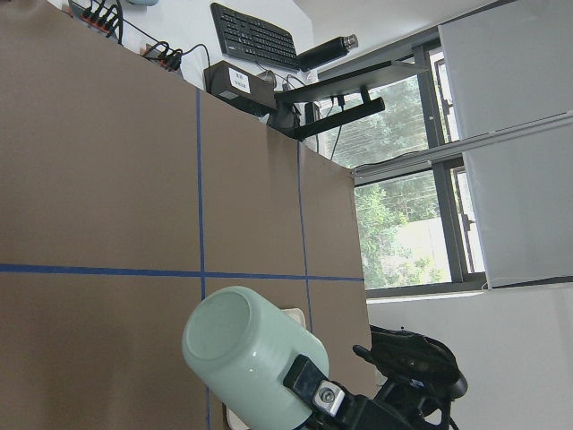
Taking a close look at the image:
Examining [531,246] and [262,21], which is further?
[531,246]

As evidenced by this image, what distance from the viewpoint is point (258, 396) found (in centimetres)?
35.0

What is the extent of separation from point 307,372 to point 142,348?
1.348 ft

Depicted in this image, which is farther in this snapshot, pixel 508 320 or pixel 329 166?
pixel 508 320

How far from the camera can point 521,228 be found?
2.250 m

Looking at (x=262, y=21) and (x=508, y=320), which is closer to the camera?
(x=262, y=21)

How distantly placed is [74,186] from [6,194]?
0.096m

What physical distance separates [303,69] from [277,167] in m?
0.647

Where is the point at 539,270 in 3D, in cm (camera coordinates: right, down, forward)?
(132.8, 28.0, 217.8)

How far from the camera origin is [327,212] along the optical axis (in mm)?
1316

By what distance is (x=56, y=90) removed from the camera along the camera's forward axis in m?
0.623

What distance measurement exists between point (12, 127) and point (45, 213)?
0.402ft

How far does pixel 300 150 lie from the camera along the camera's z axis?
1.242 metres

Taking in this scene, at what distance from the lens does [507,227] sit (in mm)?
2290

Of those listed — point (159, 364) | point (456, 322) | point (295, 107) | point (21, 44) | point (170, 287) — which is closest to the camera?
point (21, 44)

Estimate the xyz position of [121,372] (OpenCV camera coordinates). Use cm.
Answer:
(-25.1, 23.6, 63.1)

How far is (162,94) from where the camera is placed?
806 mm

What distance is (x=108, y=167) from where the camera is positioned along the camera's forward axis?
67.6cm

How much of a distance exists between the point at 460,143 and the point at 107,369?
3.964 ft

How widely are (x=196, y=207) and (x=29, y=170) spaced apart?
0.316 metres

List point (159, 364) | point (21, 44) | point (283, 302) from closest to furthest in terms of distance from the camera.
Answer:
point (21, 44) < point (159, 364) < point (283, 302)

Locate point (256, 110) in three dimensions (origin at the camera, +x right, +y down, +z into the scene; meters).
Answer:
(-0.087, -0.308, 1.206)

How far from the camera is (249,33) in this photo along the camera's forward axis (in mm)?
1301
